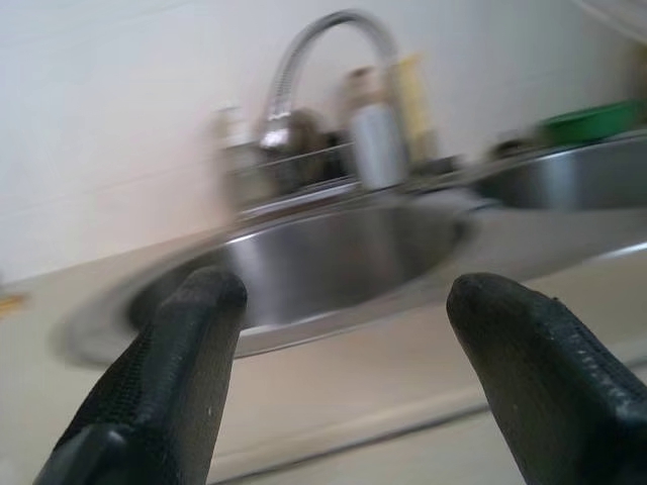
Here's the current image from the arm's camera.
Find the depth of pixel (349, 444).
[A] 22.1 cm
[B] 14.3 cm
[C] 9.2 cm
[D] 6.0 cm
B
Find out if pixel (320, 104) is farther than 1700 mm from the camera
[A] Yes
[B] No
B
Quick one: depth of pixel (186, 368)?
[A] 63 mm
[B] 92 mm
A
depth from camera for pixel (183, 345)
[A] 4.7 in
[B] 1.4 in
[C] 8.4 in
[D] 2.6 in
D
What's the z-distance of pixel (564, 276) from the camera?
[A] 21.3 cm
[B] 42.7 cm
A
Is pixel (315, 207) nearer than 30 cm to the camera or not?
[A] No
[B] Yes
A
